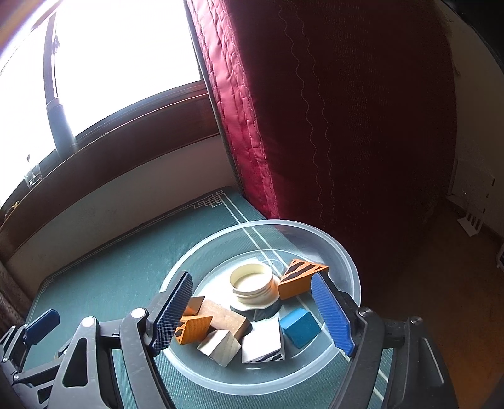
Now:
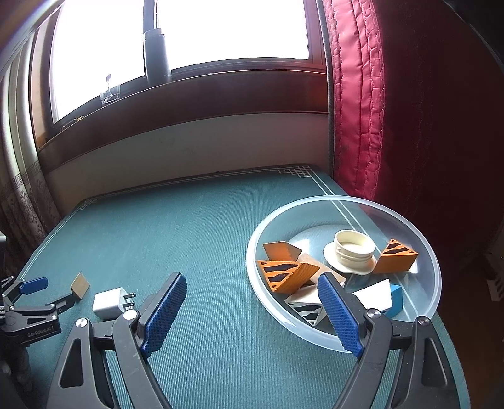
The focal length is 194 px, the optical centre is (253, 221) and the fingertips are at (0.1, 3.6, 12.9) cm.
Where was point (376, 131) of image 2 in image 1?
[256, 144]
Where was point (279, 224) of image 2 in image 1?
[190, 269]
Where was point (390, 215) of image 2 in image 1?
[295, 227]
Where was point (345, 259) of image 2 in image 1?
[241, 298]
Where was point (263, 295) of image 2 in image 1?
[171, 352]
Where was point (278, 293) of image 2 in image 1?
[188, 344]
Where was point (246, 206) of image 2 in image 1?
[163, 257]
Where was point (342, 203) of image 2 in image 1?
[245, 229]
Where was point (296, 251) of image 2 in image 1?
[197, 300]
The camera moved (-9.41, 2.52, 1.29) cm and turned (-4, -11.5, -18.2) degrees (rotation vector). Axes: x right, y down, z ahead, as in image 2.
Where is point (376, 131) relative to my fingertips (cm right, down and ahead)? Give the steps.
In image 1: (256, 144)
Lens distortion: too large to triangulate
Depth ≈ 22.5 cm
Right of the camera ≈ 18.4 cm
Down from the camera ≈ -13.5 cm
Offset = (right, down, depth) - fingertips = (18.4, -13.5, 22.5) - (0.1, 3.6, 12.9) = (18.3, -17.1, 9.6) cm
Would closing now pinch that exact spot? no
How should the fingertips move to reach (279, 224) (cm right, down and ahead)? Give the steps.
In image 1: (190, 269)
Lens distortion: too large to triangulate
Depth ≈ 25.3 cm
Right of the camera = (x - centre x) * depth / focal length = (279 - 253) * 25.3 / 194 = 3.4 cm
Down from the camera = (y - centre y) * depth / focal length = (224 - 221) * 25.3 / 194 = 0.4 cm
Offset = (right, down, depth) - fingertips = (3.4, 0.4, 25.3) - (0.1, 3.6, 12.9) = (3.3, -3.2, 12.4) cm
Would closing now pinch that exact spot? no
